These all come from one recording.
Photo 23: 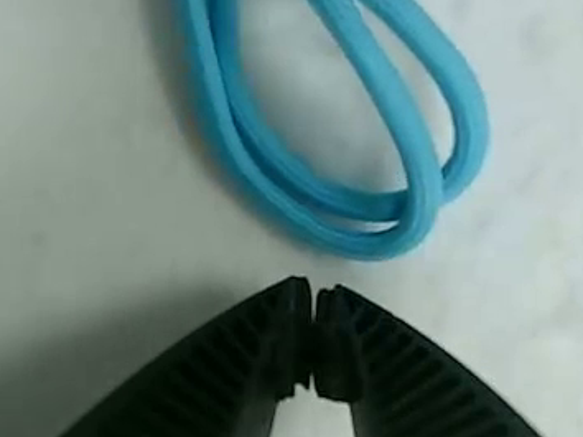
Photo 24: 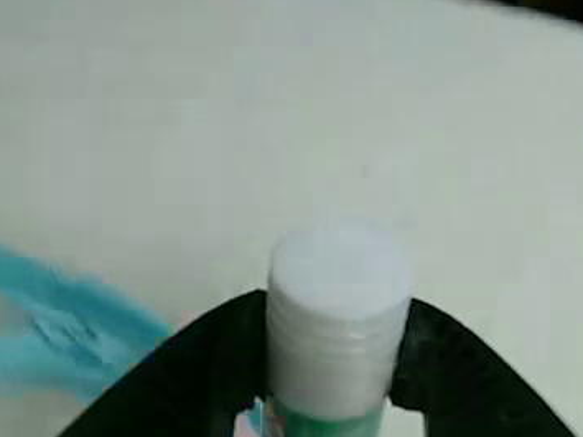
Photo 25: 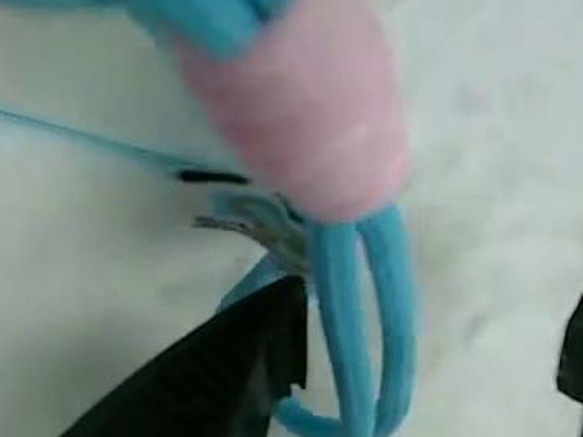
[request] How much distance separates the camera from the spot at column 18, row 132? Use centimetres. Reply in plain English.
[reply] That's 21.8 cm.
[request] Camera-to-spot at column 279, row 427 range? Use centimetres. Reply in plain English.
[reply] Depth: 17.6 cm.
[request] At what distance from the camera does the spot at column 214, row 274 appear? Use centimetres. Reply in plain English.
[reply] Close to 19.6 cm.
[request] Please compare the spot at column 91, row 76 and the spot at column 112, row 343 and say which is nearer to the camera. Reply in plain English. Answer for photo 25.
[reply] The nearer one is the spot at column 112, row 343.
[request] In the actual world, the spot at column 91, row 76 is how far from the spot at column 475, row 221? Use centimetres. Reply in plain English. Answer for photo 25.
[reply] Straight line: 11.9 cm.
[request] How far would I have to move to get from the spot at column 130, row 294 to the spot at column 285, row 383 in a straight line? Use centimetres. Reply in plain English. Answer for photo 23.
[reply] It's about 4.9 cm.
